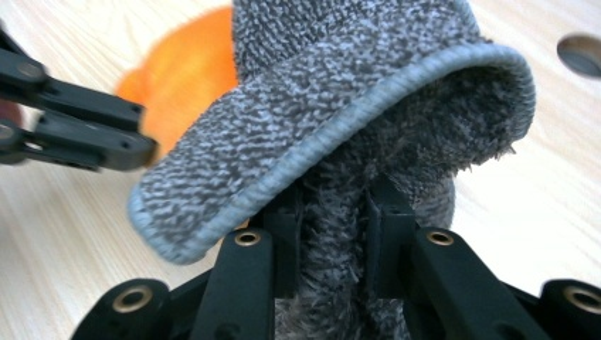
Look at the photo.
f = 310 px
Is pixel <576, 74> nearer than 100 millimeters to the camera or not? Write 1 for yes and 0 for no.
0
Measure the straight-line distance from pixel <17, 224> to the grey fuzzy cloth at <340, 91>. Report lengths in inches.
9.6 inches
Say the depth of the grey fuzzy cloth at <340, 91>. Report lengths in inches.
2.7 inches
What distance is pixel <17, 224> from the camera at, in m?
0.202 meters
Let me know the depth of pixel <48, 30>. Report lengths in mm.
279 millimeters
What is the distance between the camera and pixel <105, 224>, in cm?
20.1 centimeters
